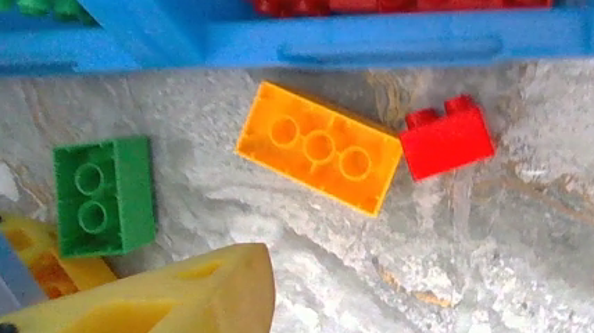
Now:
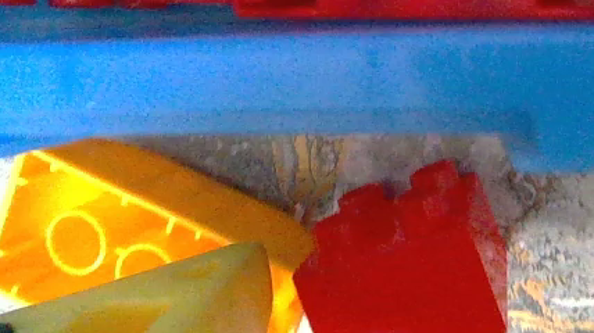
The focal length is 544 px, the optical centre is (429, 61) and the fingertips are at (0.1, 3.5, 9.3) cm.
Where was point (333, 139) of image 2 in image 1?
[411, 85]
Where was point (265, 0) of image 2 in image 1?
[397, 6]
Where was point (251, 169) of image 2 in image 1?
[364, 105]
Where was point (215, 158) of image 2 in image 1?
[344, 100]
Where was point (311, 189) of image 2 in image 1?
[395, 114]
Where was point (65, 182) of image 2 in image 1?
[281, 99]
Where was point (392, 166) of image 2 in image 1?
[437, 100]
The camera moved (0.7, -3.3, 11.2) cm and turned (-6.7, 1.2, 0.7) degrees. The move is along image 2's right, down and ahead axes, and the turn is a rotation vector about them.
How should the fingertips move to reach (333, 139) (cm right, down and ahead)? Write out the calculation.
Match in image 1: (411, 85)
Lens distortion: small
Corrected for the turn = (411, 85) rotated by (6.7, -1.2, -0.7) degrees = (399, 22)
Shift in y = 22 - 139 = -117 px
Pixels from centre = 22 - 61 = -39 px
Depth = (focal length × move down - pixels from centre × move ahead) / shift = (544 × (-3.3) - (-39) × 11.2) / (-117) = (-1795.2 - (-436.8)) / (-117) = -1358.4 / (-117) = 11.6 cm
Right of the camera = (x - centre x) × depth / focal length = (333 - 429) × 11.6 / 544 = -2.0 cm
Down from the camera = (y - centre y) × depth / focal length = (139 - 61) × 11.6 / 544 = 1.7 cm
Offset = (right, down, depth) - fingertips = (-2.0, 1.7, 11.6) - (0.1, 3.5, 9.3) = (-2.1, -1.8, 2.3) cm
Between the fingers? no
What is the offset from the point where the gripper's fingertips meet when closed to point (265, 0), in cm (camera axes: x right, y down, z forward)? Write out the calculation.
Match in image 1: (397, 6)
Lens distortion: small
Corrected for the turn = (397, 6) rotated by (6.7, -1.2, -0.7) degrees = (384, -59)
Shift in x = 384 - 265 = 119 px
Pixels from centre = 384 - 429 = -45 px
Depth = (focal length × move right - pixels from centre × move ahead) / shift = (544 × 0.7 - (-45) × 11.2) / 119 = (380.8 - (-504)) / 119 = 884.8 / 119 = 7.4 cm
Right of the camera = (x - centre x) × depth / focal length = (265 - 429) × 7.4 / 544 = -2.2 cm
Down from the camera = (y - centre y) × depth / focal length = (0 - 61) × 7.4 / 544 = -0.8 cm
Offset = (right, down, depth) - fingertips = (-2.2, -0.8, 7.4) - (0.1, 3.5, 9.3) = (-2.3, -4.3, -1.9) cm
Between the fingers? no
